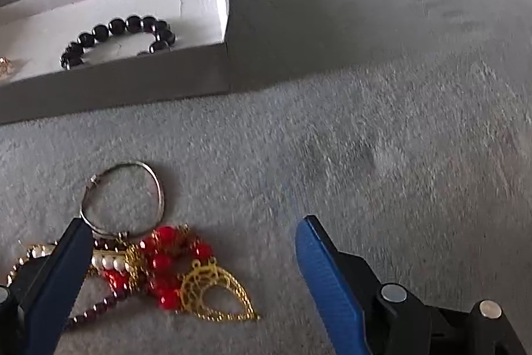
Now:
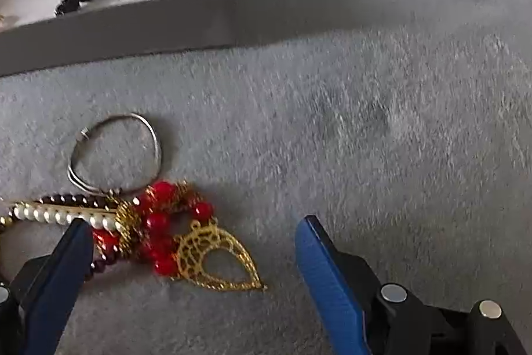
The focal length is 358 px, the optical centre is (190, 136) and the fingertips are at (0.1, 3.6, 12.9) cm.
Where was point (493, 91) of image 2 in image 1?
[478, 121]
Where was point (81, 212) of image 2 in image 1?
[93, 253]
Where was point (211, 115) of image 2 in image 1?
[208, 161]
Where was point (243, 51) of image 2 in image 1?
[238, 96]
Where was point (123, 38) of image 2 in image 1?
[126, 88]
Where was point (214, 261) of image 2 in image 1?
[213, 296]
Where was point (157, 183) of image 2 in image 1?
[161, 227]
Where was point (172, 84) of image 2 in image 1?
[172, 132]
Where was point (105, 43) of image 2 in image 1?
[109, 93]
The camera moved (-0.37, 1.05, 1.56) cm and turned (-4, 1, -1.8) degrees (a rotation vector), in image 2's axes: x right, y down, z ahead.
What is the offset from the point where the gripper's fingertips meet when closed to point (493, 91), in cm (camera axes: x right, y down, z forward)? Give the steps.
In image 1: (478, 121)
Lens distortion: too large to triangulate
Depth by eye ≈ 14.8 cm
Right of the camera ≈ 17.3 cm
Down from the camera ≈ -2.5 cm
Offset = (right, down, depth) - fingertips = (17.3, -2.5, 14.8) - (0.1, 3.6, 12.9) = (17.2, -6.1, 1.9) cm
Would closing now pinch that exact spot? no
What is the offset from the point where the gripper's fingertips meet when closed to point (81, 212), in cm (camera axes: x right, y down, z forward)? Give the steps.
In image 1: (93, 253)
Lens distortion: too large to triangulate
Depth by eye ≈ 13.7 cm
Right of the camera ≈ -4.4 cm
Down from the camera ≈ 3.1 cm
Offset = (right, down, depth) - fingertips = (-4.4, 3.1, 13.7) - (0.1, 3.6, 12.9) = (-4.5, -0.5, 0.8) cm
Would closing now pinch that exact spot? maybe
